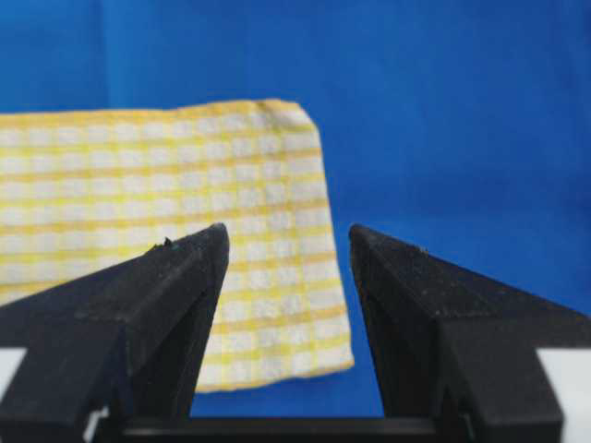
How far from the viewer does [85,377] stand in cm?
8.9

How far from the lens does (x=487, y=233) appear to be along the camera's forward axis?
0.984 feet

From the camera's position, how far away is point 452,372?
0.287 ft

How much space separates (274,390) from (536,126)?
0.20 m

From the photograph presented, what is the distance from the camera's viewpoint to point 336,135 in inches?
11.87

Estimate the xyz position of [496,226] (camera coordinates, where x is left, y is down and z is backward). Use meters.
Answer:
(-0.108, 0.005, -0.301)

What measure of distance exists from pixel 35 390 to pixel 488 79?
293 mm

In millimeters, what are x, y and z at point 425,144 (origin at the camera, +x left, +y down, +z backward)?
(-73, -38, -306)

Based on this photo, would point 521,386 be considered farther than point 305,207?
No

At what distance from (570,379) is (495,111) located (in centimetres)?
26.4

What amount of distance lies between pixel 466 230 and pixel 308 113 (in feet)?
0.33

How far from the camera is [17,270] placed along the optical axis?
0.27 metres

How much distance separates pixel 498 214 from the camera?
303 mm

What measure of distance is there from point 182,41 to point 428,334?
0.24m

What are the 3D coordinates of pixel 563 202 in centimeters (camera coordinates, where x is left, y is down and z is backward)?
(-14.7, -0.8, -31.0)

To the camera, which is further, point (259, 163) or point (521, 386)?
point (259, 163)

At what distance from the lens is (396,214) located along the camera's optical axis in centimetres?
29.6

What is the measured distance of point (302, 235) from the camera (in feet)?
0.94

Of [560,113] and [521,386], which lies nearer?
[521,386]

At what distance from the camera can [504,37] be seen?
0.33 metres
